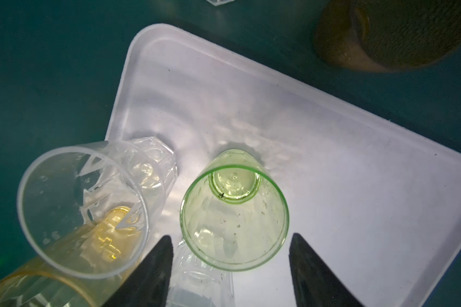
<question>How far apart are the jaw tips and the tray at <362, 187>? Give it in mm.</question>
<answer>177 millimetres</answer>
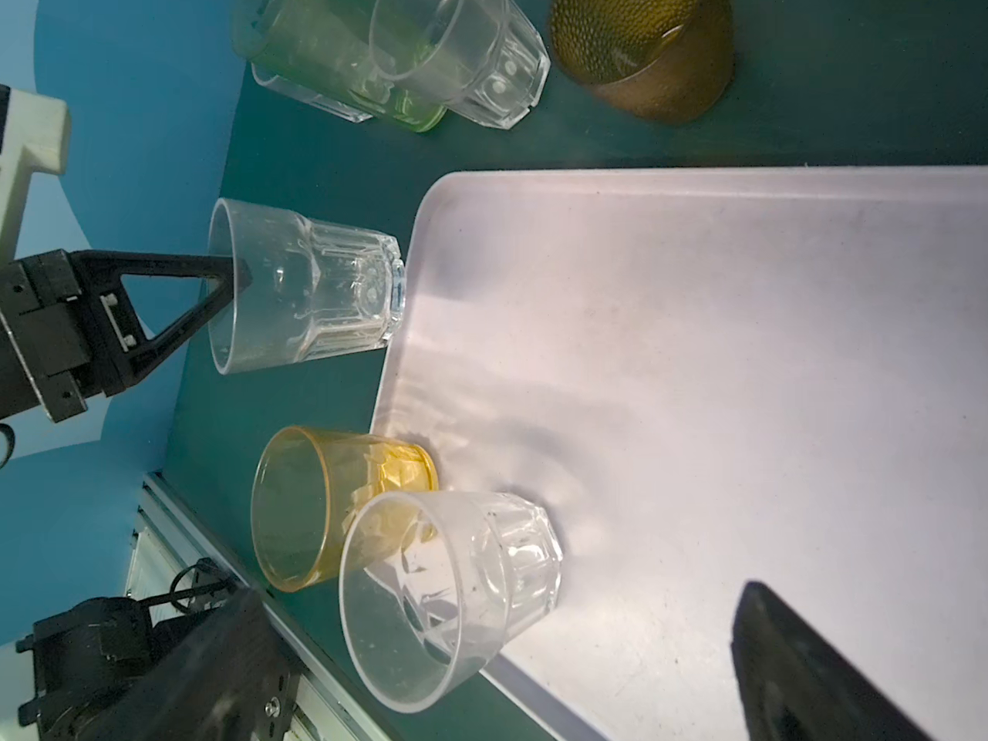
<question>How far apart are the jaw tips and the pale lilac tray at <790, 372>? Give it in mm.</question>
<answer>188 millimetres</answer>
